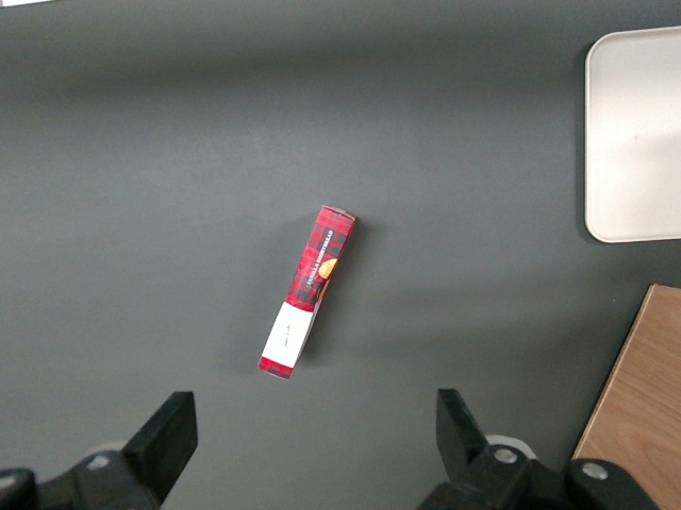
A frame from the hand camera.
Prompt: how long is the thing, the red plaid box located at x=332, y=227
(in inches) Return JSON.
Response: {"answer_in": 8.4}

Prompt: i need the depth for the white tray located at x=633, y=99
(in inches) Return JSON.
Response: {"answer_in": 20.6}

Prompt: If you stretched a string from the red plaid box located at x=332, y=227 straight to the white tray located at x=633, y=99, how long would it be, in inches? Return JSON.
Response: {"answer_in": 16.6}

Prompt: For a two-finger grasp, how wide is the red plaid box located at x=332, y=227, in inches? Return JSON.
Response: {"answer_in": 1.5}

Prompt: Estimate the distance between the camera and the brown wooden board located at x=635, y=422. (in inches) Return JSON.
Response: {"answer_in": 20.0}

